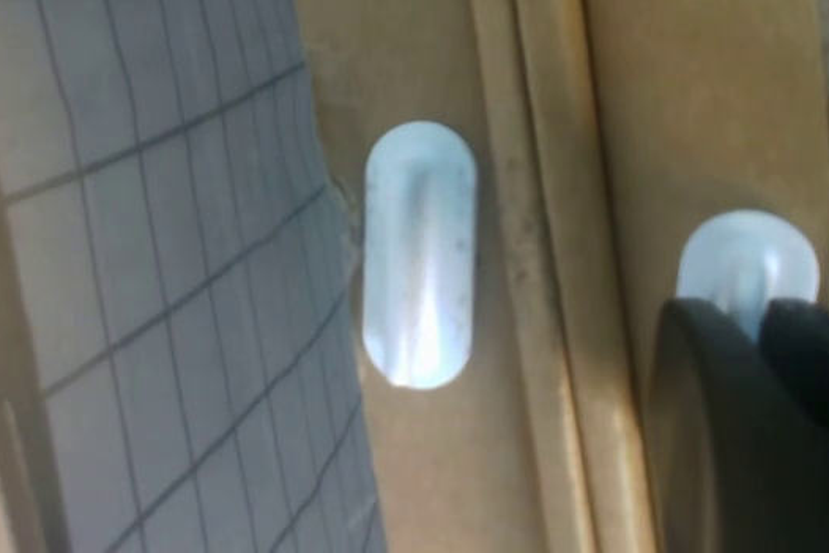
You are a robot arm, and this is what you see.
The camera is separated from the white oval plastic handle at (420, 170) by 14 cm.
